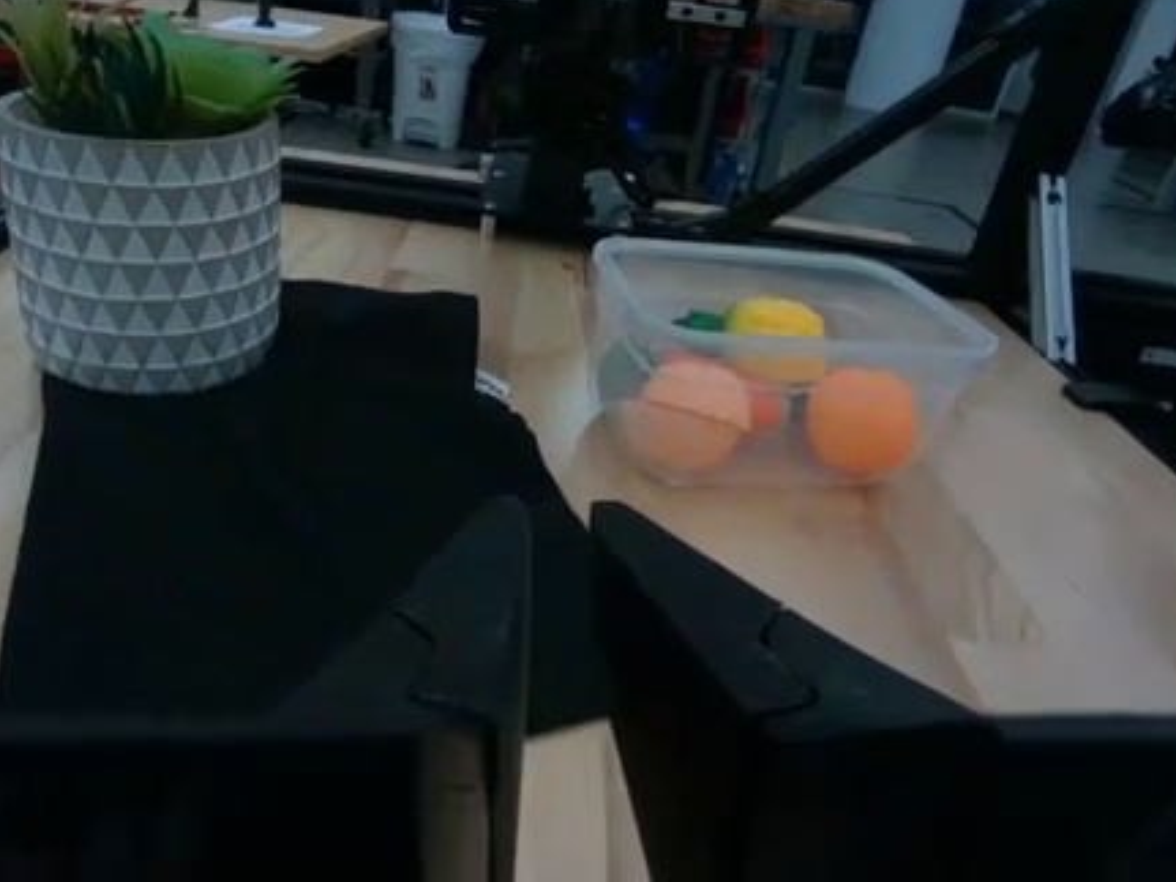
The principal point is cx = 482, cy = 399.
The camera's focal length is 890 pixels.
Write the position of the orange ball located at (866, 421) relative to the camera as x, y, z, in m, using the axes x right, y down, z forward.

(0.181, 0.010, 0.413)

